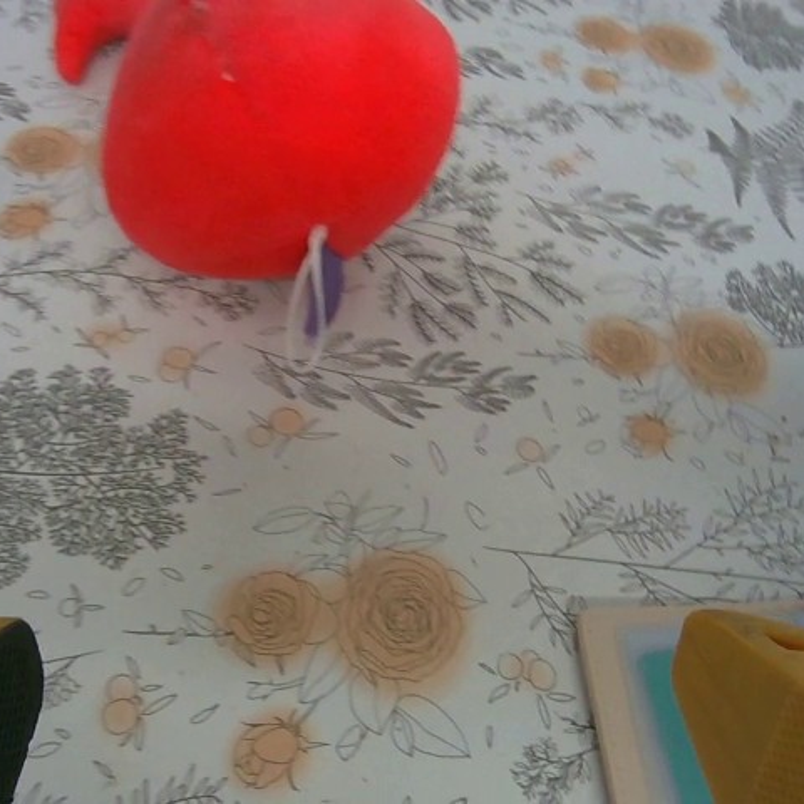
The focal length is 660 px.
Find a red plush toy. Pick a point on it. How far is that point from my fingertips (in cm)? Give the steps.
Where the fingertips would meet: at (354, 648), depth ≈ 9.3 cm
Red plush toy: at (273, 126), depth ≈ 18.5 cm
Forward = object depth - fingertip depth = 18.5 - 9.3 = 9.2 cm
Right of the fingertips ≈ -2.1 cm
Down from the fingertips ≈ -11.2 cm
Distance = sqrt(forward^2 + right^2 + down^2) = sqrt(9.2^2 + (-2.1)^2 + (-11.2)^2) = 14.6 cm
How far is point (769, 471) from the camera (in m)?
0.250
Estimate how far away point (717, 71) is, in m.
0.351
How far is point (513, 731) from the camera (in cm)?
20.3
